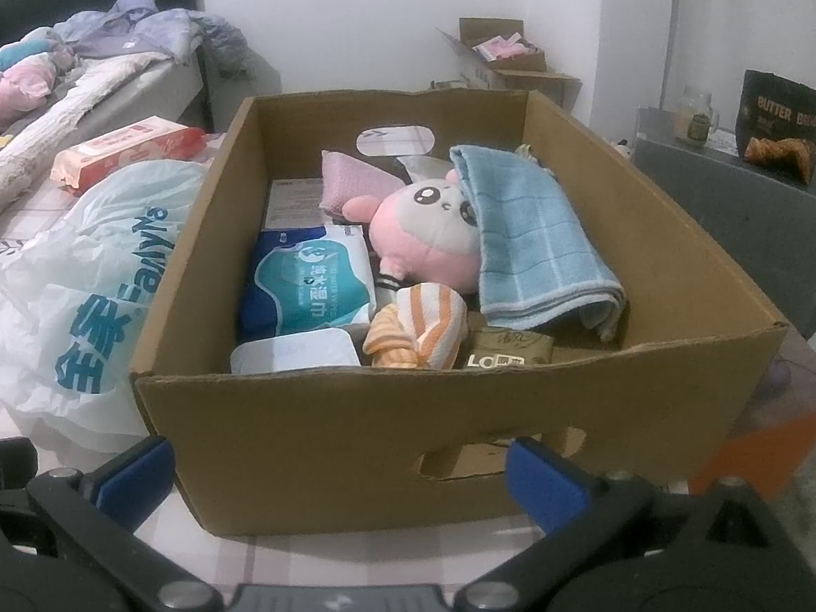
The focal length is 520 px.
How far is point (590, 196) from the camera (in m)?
0.373
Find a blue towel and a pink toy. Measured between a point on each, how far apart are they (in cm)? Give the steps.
Blue towel: at (541, 270), depth ≈ 33.9 cm
Pink toy: at (426, 226), depth ≈ 35.8 cm
Offset across the image ≈ 8.4 cm
Depth offset = 35.8 - 33.9 = 1.9 cm
Total distance = √(offset across the image² + depth offset²) = √(8.4² + 1.9²) = 8.6 cm
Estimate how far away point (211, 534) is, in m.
0.255
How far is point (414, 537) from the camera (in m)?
0.250
